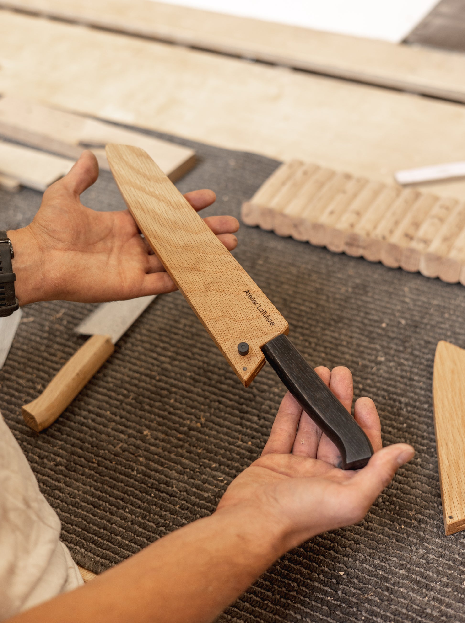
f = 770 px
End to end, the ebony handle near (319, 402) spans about 12.2 cm.
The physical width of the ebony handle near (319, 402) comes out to 2.4 cm.
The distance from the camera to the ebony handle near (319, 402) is 59.9 cm.
